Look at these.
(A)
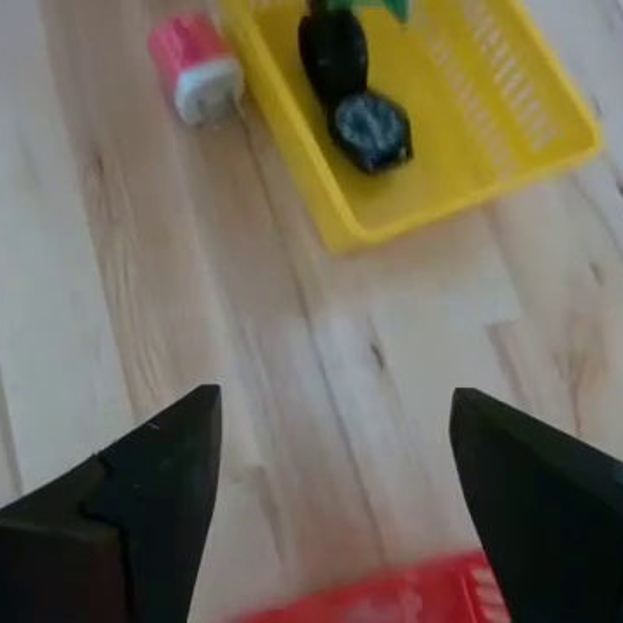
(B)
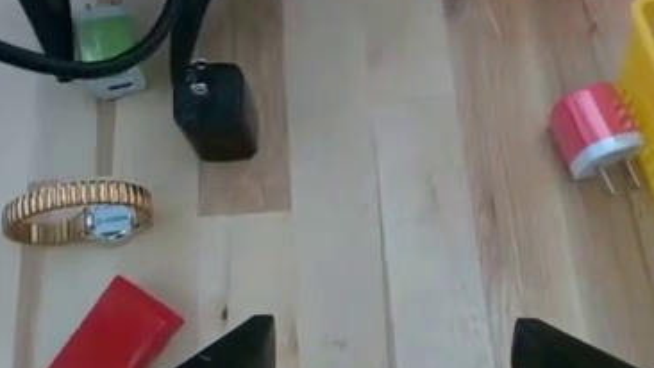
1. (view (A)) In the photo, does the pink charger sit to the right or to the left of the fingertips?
Left.
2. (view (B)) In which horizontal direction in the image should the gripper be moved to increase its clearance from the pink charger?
Left.
